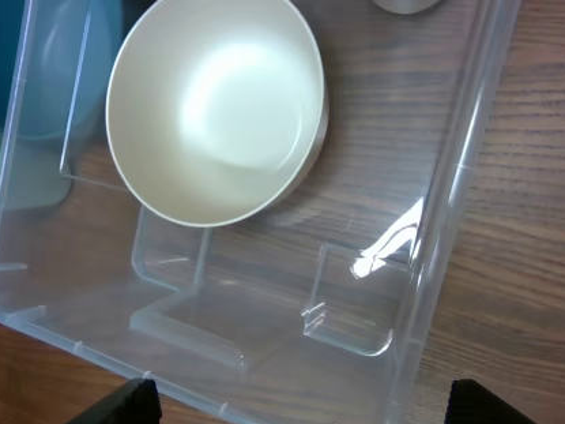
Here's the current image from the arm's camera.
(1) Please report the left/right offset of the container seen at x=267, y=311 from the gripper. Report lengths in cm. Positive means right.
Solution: -2.5
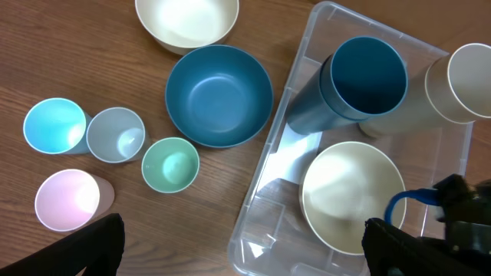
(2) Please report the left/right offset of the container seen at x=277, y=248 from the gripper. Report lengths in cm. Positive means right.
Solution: 5.2
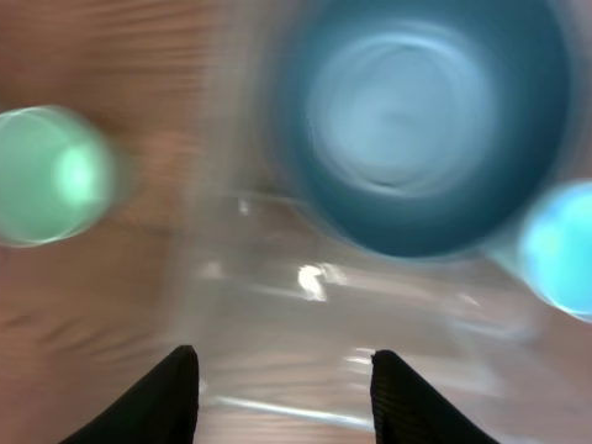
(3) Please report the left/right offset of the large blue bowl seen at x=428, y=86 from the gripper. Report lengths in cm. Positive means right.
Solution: 9.9
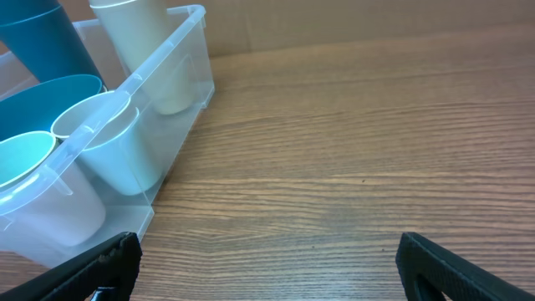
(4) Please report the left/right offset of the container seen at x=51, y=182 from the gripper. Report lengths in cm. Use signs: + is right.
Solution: -13.4
